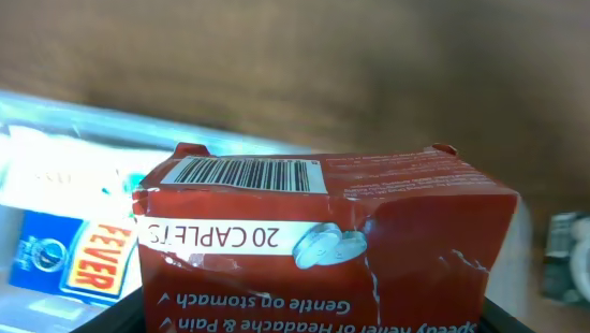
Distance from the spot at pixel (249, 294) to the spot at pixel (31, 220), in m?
0.250 m

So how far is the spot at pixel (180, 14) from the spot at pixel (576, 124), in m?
0.335 m

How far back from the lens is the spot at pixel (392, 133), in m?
0.272 m

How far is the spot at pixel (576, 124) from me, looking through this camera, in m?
0.264 m

